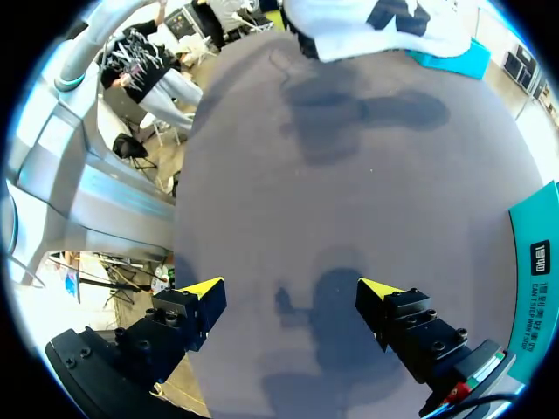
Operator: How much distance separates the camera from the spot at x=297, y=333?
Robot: 209 mm
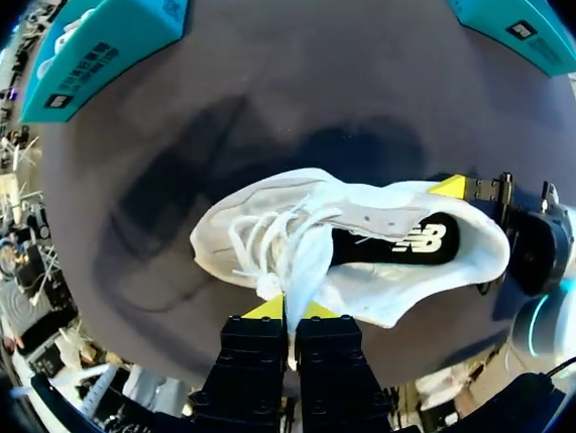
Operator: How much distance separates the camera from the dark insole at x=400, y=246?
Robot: 185 mm
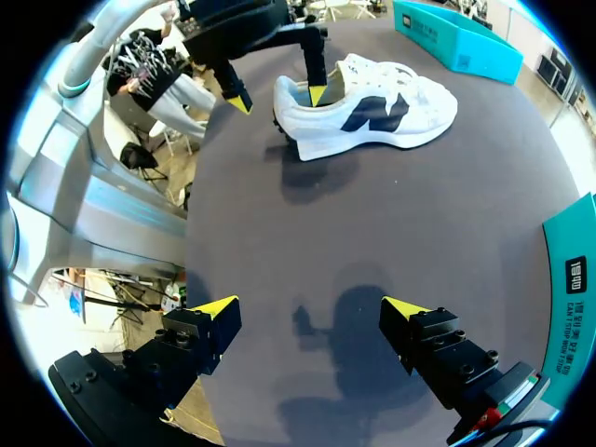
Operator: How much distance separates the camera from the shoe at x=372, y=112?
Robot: 204 mm
